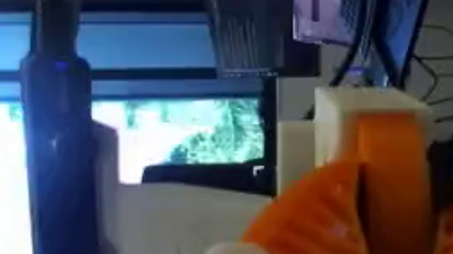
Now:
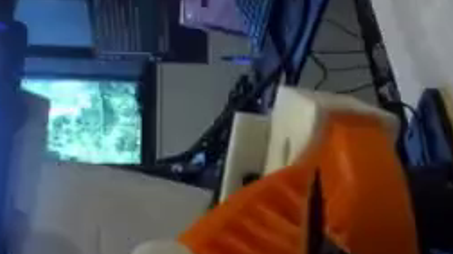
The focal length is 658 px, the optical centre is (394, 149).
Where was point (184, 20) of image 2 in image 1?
[297, 35]
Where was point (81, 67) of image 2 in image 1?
[211, 87]
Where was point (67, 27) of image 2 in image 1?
[195, 51]
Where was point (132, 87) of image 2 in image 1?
[256, 103]
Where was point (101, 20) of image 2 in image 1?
[222, 41]
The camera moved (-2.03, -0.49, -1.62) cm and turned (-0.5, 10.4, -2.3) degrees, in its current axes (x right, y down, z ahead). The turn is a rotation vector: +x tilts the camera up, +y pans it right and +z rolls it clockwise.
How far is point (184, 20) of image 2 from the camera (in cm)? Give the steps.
In image 1: (297, 35)
Lens distortion: small
Without the rotation = (297, 35) rotated by (0.5, -10.4, 2.3) degrees = (175, 17)
Parallax in x = 175 - 184 = -9 px, too small to triangulate
Estimated depth ≈ 193.8 cm
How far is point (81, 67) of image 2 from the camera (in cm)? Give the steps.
In image 1: (211, 87)
Lens distortion: small
Without the rotation = (211, 87) rotated by (0.5, -10.4, 2.3) degrees = (77, 66)
Parallax in x = 77 - 81 = -4 px, too small to triangulate
Estimated depth ≈ 329.8 cm
